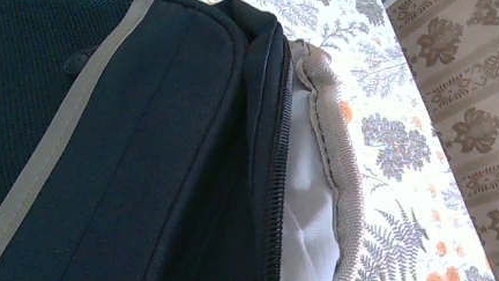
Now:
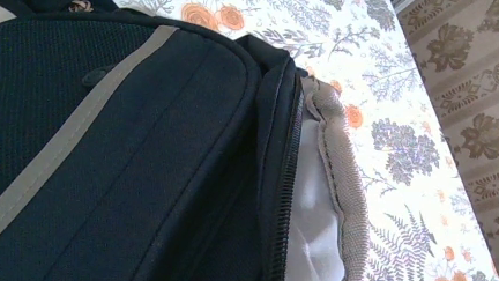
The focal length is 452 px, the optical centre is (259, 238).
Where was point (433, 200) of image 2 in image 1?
[425, 195]
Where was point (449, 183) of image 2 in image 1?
[441, 178]
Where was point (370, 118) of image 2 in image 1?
[359, 114]
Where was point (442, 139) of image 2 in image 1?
[434, 134]
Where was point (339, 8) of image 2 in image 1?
[326, 3]
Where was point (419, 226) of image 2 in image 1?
[411, 221]
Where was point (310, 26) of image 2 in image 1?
[297, 21]
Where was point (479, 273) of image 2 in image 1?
[472, 268]
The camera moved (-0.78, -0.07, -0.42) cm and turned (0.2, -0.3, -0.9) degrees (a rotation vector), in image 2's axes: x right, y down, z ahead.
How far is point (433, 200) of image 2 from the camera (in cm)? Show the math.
In image 1: (425, 195)
Lens distortion: small
Corrected for the turn = (425, 195) rotated by (-0.2, 0.3, 0.9) degrees = (428, 199)
Shift in x = 428 − 433 = -5 px, too small to triangulate
Depth by eye ≈ 57.7 cm
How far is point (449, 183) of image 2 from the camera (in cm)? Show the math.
In image 1: (441, 178)
Lens distortion: small
Corrected for the turn = (441, 178) rotated by (-0.2, 0.3, 0.9) degrees = (445, 182)
Shift in x = 445 − 449 = -4 px, too small to triangulate
Depth by eye ≈ 60.9 cm
